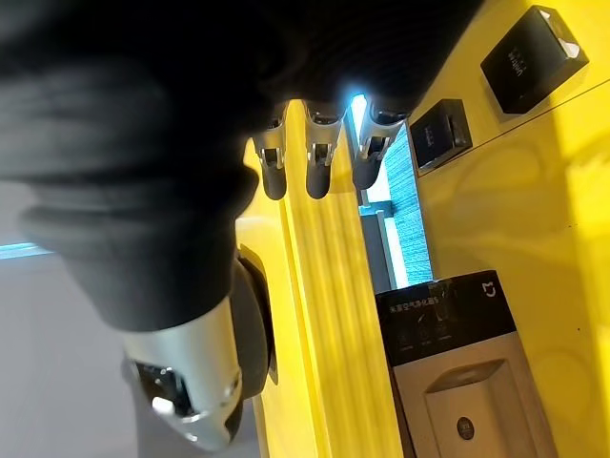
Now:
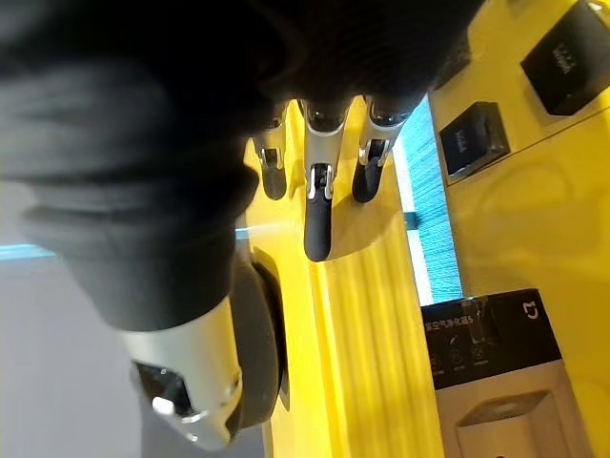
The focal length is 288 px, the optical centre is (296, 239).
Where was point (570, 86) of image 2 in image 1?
[523, 87]
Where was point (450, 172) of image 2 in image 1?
[420, 164]
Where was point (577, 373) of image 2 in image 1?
[529, 343]
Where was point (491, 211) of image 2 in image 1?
[456, 200]
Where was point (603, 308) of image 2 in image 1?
[550, 286]
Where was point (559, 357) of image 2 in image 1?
[514, 329]
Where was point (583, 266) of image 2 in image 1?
[533, 249]
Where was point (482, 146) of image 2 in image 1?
[448, 141]
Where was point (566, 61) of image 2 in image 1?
[519, 64]
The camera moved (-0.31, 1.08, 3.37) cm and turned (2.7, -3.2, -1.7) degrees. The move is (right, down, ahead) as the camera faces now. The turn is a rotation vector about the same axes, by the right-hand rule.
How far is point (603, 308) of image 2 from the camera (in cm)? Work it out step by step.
Same point in image 1: (550, 286)
Lens distortion: too large to triangulate
Depth by eye ≈ 37.9 cm
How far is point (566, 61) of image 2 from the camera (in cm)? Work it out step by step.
Same point in image 1: (519, 64)
Lens distortion: too large to triangulate
Depth by eye ≈ 35.8 cm
